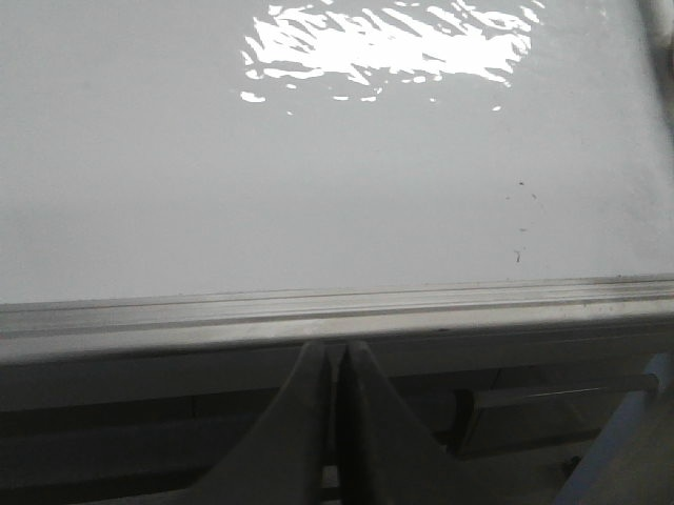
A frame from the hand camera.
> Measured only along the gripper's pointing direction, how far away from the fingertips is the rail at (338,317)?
It's 7.6 cm.
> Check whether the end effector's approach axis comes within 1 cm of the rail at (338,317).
No.
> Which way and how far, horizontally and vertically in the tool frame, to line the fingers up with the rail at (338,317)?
It's 0.2 cm to the right and 2.8 cm down.
